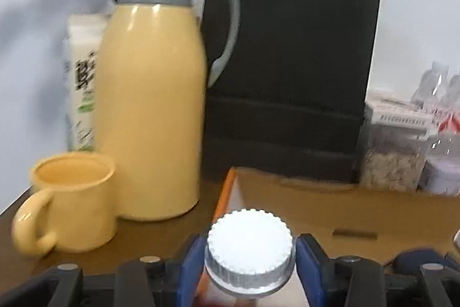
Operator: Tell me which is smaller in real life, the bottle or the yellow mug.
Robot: bottle
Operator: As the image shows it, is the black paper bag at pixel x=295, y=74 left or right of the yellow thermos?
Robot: right
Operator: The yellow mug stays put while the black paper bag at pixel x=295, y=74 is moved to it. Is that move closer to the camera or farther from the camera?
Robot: closer
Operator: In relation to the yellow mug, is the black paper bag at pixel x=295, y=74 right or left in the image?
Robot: right
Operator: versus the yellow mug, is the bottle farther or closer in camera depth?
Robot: closer
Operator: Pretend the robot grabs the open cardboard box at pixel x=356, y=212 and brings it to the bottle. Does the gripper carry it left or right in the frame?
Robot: left
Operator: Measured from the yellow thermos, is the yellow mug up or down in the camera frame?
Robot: down
